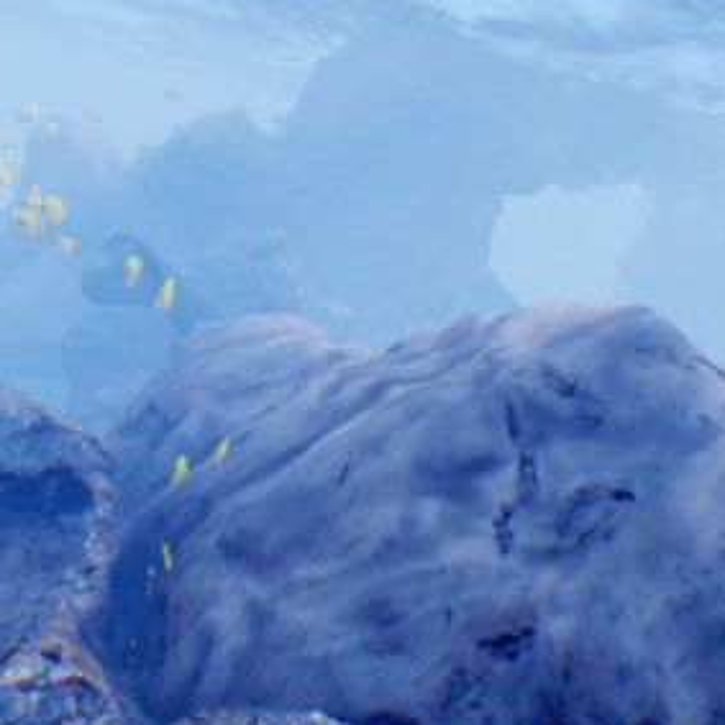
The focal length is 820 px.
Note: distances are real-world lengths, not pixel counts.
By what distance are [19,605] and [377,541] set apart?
2565 mm

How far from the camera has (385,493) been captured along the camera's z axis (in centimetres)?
534

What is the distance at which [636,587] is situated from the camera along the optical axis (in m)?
4.32

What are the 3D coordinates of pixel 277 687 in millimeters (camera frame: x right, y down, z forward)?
(-456, 1638, 4610)

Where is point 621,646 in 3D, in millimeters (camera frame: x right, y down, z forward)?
(1187, 1266, 4143)

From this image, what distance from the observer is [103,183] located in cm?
2735

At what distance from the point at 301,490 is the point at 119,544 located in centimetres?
274

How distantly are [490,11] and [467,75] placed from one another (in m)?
4.74

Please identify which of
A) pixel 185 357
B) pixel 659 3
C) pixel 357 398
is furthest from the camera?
pixel 659 3

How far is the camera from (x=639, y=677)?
13.3 ft

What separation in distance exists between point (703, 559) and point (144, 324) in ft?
59.7

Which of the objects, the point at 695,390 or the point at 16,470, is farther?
the point at 16,470

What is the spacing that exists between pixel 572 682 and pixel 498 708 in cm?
37

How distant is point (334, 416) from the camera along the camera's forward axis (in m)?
6.71

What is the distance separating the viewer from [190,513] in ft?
23.1

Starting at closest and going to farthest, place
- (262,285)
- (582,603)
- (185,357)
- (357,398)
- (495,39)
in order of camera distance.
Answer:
1. (582,603)
2. (357,398)
3. (185,357)
4. (262,285)
5. (495,39)

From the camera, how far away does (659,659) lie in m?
4.06

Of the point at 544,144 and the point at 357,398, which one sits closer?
the point at 357,398

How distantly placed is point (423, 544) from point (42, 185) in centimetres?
2372

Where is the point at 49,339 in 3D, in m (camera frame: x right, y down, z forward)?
(-9.37, -0.84, 24.30)

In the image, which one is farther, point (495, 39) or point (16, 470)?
point (495, 39)

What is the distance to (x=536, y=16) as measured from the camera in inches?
871

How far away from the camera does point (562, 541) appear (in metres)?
4.79
